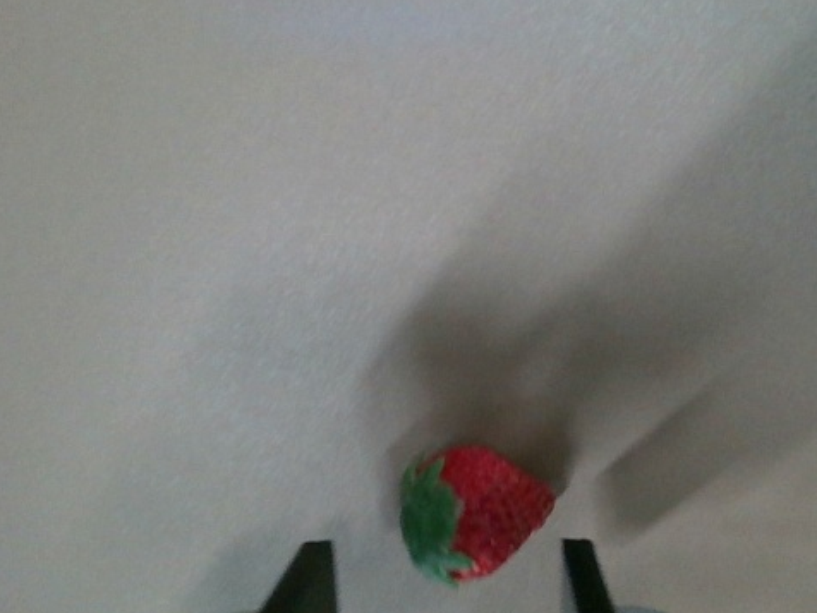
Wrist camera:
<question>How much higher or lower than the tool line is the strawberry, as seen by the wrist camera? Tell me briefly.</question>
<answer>Estimate: 20 millimetres up.</answer>
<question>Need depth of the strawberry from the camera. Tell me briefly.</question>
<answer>Somewhere near 147 millimetres.</answer>
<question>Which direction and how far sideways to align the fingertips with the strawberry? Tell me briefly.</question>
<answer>7 millimetres to the right or so.</answer>
